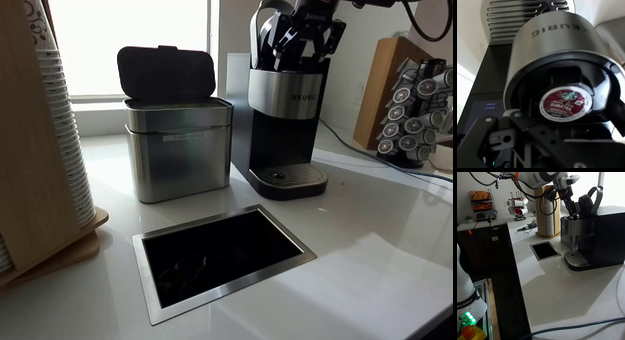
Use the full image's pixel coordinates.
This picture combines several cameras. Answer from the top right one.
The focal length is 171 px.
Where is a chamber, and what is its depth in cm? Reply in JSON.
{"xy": [566, 79], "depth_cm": 14.8}
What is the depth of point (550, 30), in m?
0.158
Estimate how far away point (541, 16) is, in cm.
19.2
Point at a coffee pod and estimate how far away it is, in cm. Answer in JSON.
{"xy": [565, 103], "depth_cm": 16.8}
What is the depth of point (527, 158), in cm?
10.1
